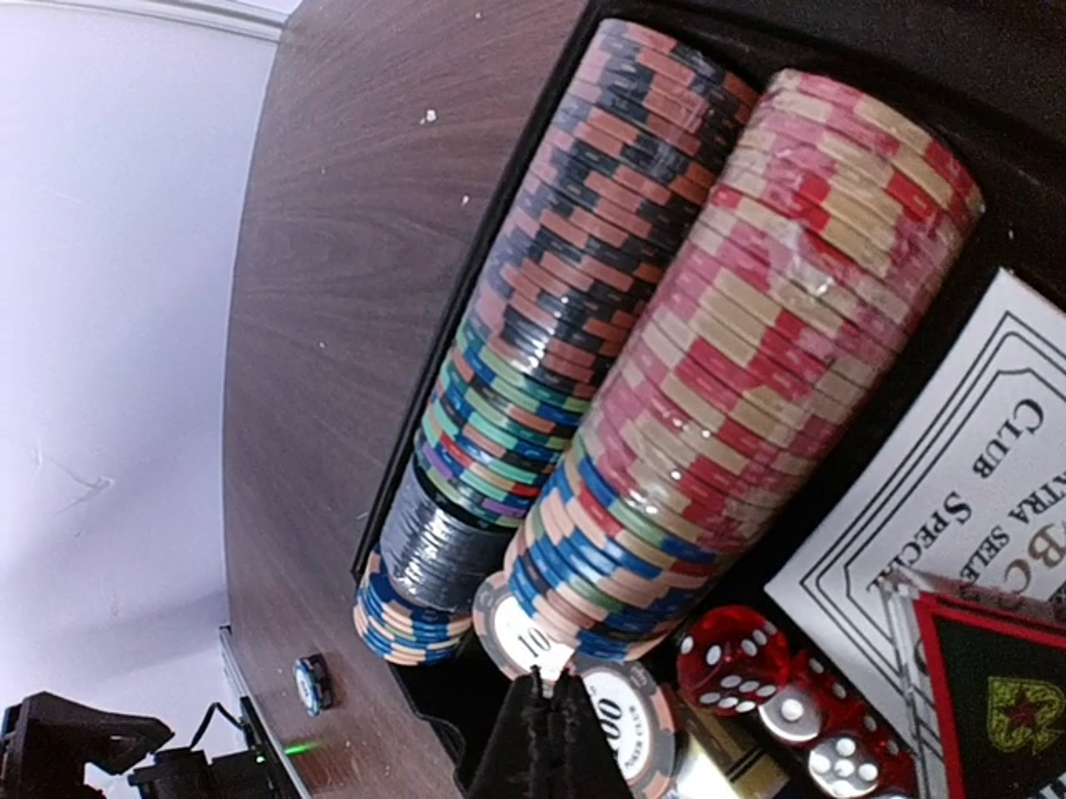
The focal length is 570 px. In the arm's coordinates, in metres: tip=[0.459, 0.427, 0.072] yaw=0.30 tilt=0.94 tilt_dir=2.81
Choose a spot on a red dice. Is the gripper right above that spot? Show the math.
Red dice: at (735, 658)
Going straight down, the gripper lands at: (627, 665)
Offset right in the picture ~ 0.026 m
Offset up in the picture ~ 0.008 m
Picture right, in the arm's axes = (cos(yaw), sin(yaw)) = (cos(0.30), sin(0.30)) = (0.955, 0.296)
Picture up, in the arm's axes = (-sin(yaw), cos(yaw)) = (-0.296, 0.955)
Move = offset right * picture right + offset up * picture up = 0.026 * (0.955, 0.296) + 0.008 * (-0.296, 0.955) = (0.022, 0.015) m
Goal = tip + move = (0.459, 0.427) + (0.022, 0.015) = (0.481, 0.442) m
Distance to move = sqrt(0.022**2 + 0.015**2) = 0.027 m
Lined up (within 0.02 m)? 0.027 >= 0.02, so no
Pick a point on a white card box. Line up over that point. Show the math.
White card box: at (950, 498)
Going straight down, the gripper lands at: (627, 665)
Offset right in the picture ~ 0.061 m
Offset up in the picture ~ 0.035 m
Picture right, in the arm's axes = (cos(yaw), sin(yaw)) = (cos(0.30), sin(0.30)) = (0.955, 0.296)
Picture up, in the arm's axes = (-sin(yaw), cos(yaw)) = (-0.296, 0.955)
Move = offset right * picture right + offset up * picture up = 0.061 * (0.955, 0.296) + 0.035 * (-0.296, 0.955) = (0.048, 0.051) m
Goal = tip + move = (0.459, 0.427) + (0.048, 0.051) = (0.507, 0.478) m
Distance to move = sqrt(0.048**2 + 0.051**2) = 0.070 m
Lined up before moving (within 0.02 m)? 0.070 >= 0.02, so no
